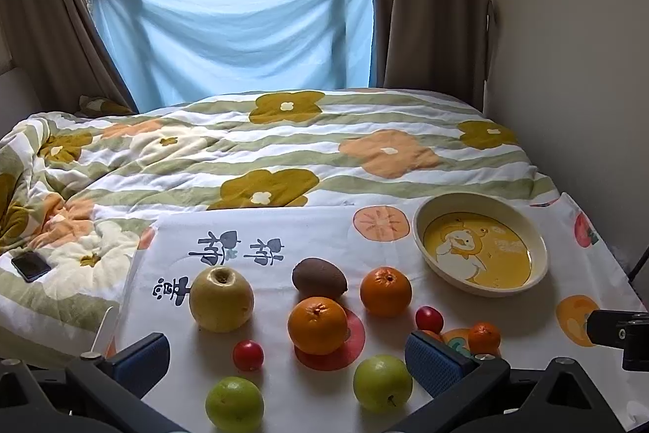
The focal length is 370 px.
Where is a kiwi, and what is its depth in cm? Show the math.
Position in the image: (319, 278)
Edges: (292, 278), (346, 279)
Span in the image = sqrt((346 - 292)**2 + (279 - 278)**2) = 54 px
Actual span ~ 6.3 cm
Distance from the camera = focal length * actual span / span in the image = 370 * 6.3 / 54 = 43.2 cm
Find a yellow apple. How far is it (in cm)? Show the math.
Position in the image: (222, 299)
Edges: (221, 266), (221, 333)
Span in the image = 333 - 266 = 67 px
Actual span ~ 7.4 cm
Distance from the camera = focal length * actual span / span in the image = 370 * 7.4 / 67 = 40.9 cm
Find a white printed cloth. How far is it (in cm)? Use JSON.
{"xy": [342, 231], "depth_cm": 52.1}
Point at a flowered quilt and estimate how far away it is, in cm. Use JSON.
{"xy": [273, 156], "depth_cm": 105.5}
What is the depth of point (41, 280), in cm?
74.5
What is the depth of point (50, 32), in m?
1.247
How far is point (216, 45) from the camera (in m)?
1.511
